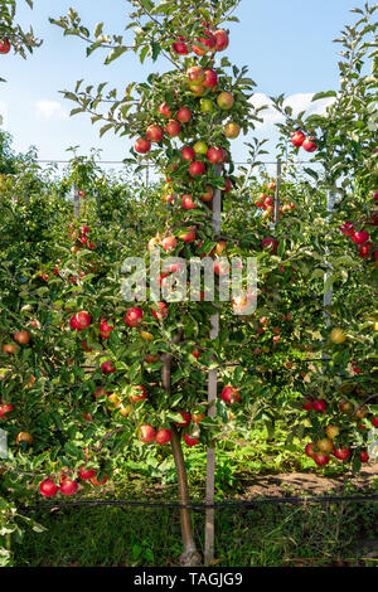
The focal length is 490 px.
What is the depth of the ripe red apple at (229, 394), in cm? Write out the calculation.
Edge pixels: (221, 395), (240, 395)
True size: about 8.9 cm
Apparent size = 240 - 221 = 19 px
Distance from the camera = focal length * true size / apparent size = 490 * 8.9 / 19 = 229.5 cm
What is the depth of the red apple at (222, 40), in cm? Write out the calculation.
Edge pixels: (220, 29), (220, 51)
True size: about 10.7 cm
Apparent size = 51 - 29 = 22 px
Distance from the camera = focal length * true size / apparent size = 490 * 10.7 / 22 = 238.3 cm
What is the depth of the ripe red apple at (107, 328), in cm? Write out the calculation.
Edge pixels: (105, 319), (105, 338)
True size: about 9.0 cm
Apparent size = 338 - 319 = 19 px
Distance from the camera = focal length * true size / apparent size = 490 * 9.0 / 19 = 232.1 cm
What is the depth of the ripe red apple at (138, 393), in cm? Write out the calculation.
Edge pixels: (138, 385), (138, 401)
True size: about 7.8 cm
Apparent size = 401 - 385 = 16 px
Distance from the camera = focal length * true size / apparent size = 490 * 7.8 / 16 = 238.9 cm
